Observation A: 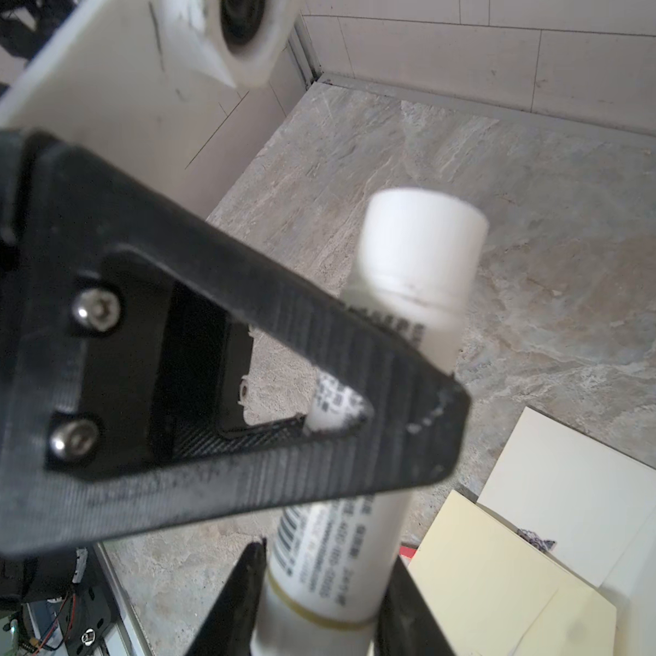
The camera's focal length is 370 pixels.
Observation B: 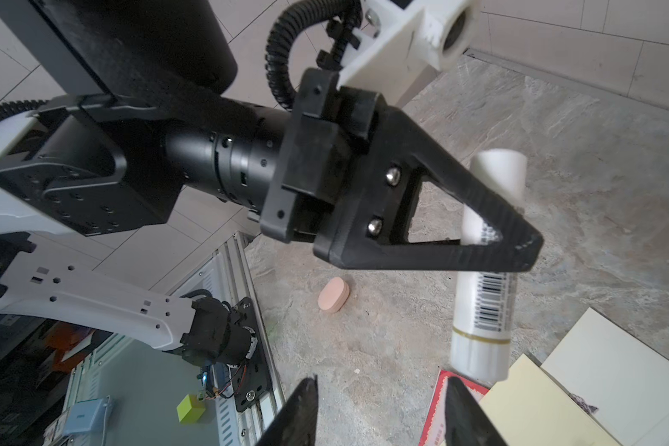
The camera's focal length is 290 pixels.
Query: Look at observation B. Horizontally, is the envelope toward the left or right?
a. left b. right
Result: b
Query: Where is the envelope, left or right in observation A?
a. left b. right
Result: b
